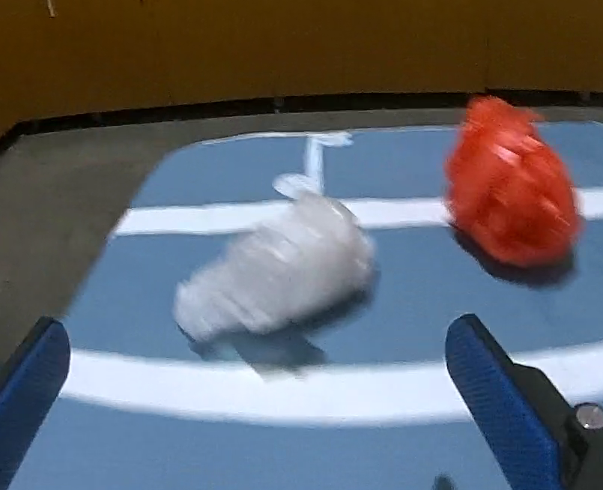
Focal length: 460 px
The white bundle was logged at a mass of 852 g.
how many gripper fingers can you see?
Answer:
Two gripper fingers are visible, one on each side.
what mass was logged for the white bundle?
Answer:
It was logged at 852 g.
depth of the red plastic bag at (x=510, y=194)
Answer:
22.0 cm
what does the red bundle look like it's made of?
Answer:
It looks like thin, crinkled plastic.
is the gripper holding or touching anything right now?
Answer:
No, the jaws are open and nothing is between them.
